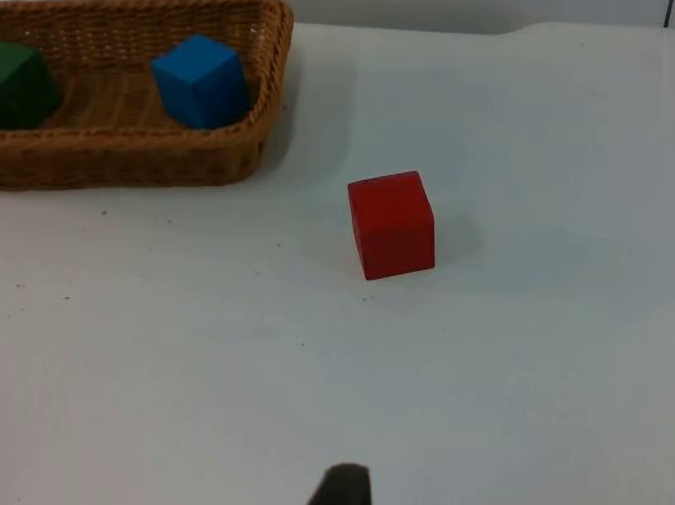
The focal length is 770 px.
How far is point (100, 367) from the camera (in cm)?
49.2
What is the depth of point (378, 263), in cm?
51.8
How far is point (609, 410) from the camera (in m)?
0.455
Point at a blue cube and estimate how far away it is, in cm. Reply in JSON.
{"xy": [198, 76], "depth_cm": 58.5}
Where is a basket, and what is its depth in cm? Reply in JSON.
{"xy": [110, 136], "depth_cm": 53.9}
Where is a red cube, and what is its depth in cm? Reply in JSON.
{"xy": [393, 215], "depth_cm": 49.7}
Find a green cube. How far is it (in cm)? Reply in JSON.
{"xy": [29, 95], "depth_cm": 62.0}
